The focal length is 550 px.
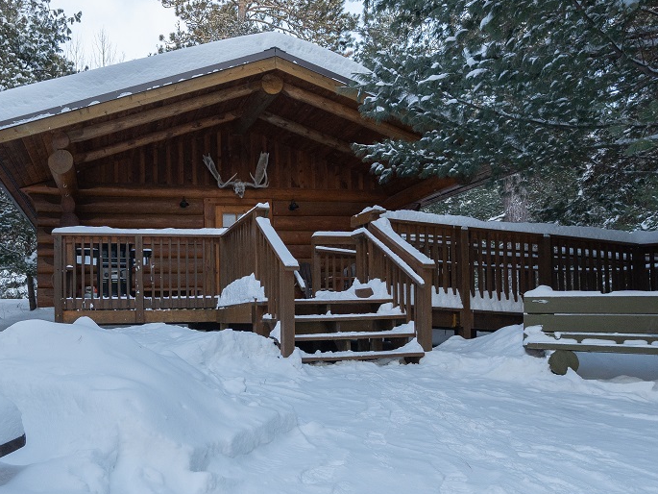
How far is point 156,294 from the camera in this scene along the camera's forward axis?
27.2 ft

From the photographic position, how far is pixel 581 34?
6905mm

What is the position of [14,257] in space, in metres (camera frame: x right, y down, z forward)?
(-9.85, 0.26, 15.67)

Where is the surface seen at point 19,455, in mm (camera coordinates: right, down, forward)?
(-1442, 971, 2250)

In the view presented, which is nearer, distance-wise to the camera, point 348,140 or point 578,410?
point 578,410

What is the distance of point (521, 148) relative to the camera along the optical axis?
25.6 ft

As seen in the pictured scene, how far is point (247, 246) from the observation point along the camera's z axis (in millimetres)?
7455

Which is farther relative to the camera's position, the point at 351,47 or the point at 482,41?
the point at 351,47

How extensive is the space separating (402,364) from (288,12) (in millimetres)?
16912

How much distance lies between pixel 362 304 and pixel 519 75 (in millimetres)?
3168

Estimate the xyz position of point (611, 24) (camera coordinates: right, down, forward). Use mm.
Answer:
(2721, -2207, 6817)

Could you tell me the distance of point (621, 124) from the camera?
6.33 metres

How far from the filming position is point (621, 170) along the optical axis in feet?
33.8

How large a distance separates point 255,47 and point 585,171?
20.3 feet

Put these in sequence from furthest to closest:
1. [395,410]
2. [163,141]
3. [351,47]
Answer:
[351,47], [163,141], [395,410]

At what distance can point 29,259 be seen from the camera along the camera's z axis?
659 inches

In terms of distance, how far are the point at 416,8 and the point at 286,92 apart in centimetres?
276

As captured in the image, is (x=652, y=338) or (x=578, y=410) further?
(x=652, y=338)

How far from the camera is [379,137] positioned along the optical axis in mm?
11131

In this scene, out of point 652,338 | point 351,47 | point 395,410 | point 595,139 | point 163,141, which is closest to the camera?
point 395,410

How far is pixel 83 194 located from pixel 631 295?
8.01 m

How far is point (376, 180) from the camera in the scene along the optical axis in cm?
1192

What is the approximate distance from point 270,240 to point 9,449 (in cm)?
478
